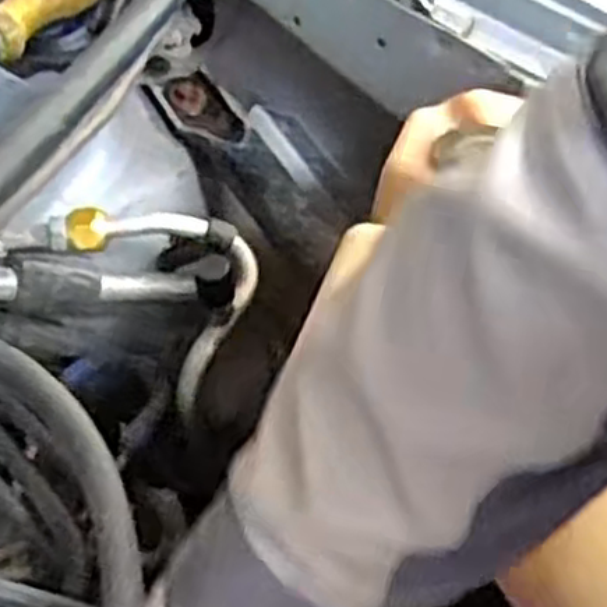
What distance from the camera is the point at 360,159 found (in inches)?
27.79

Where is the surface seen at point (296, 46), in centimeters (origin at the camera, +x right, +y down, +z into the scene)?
(-0.5, -16.9, 66.3)

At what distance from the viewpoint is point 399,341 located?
302 millimetres

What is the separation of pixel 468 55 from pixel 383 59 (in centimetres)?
5.8

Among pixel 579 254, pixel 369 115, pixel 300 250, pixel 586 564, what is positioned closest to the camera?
pixel 579 254

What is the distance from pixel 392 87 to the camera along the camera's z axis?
0.63 meters

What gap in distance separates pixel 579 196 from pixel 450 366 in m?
0.06

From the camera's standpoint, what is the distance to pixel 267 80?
2.286 ft

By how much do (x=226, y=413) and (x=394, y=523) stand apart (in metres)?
0.37

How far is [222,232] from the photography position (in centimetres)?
58.5

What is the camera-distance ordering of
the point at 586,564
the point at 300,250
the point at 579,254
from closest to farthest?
the point at 579,254, the point at 586,564, the point at 300,250

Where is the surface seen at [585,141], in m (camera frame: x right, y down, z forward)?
(0.079, -0.045, 0.281)

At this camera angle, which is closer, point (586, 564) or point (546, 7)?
point (586, 564)

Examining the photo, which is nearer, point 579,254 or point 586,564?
point 579,254

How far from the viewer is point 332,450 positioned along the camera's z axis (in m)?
0.33

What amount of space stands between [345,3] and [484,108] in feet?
0.37

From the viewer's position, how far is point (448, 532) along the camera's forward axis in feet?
1.10

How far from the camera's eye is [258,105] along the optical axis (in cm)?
71.8

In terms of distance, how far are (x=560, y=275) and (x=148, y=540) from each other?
1.098 feet

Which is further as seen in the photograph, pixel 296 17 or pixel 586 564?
pixel 296 17

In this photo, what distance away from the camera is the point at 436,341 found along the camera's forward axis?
298 mm

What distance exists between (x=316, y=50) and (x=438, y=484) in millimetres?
400

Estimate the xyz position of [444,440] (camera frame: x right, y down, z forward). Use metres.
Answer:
(0.043, 0.042, 0.307)
